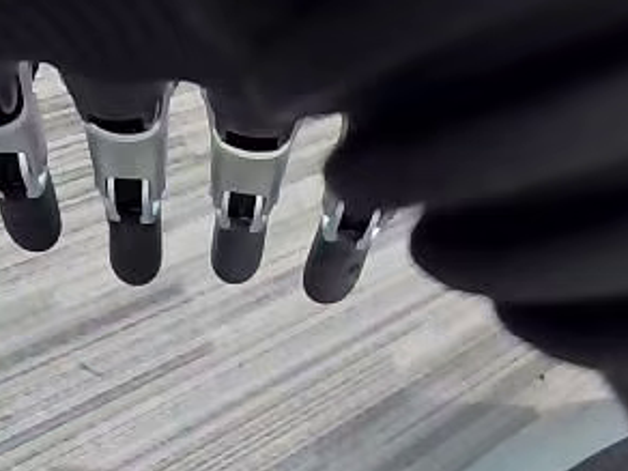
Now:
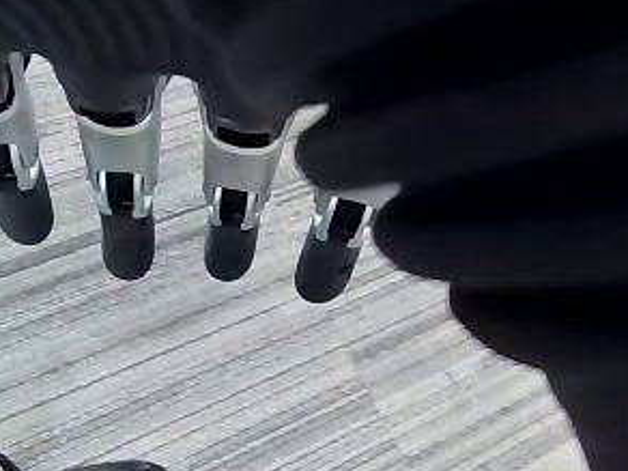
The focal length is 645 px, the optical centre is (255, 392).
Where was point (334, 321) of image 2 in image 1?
hidden
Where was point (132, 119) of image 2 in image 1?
on the gripper
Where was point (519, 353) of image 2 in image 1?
on the gripper
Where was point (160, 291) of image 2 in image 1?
out of view
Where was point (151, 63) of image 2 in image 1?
on the gripper
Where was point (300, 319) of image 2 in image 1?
hidden
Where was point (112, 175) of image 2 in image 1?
on the gripper
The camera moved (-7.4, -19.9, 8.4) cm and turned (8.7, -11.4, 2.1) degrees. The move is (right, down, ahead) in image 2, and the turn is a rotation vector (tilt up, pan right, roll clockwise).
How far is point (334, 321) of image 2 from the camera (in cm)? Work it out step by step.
In image 1: hidden, so can't triangulate
Estimated depth ≈ 64.0 cm
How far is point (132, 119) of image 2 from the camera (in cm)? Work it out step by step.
In image 1: it moves with the camera, so can't triangulate
Estimated depth ≈ 14.6 cm
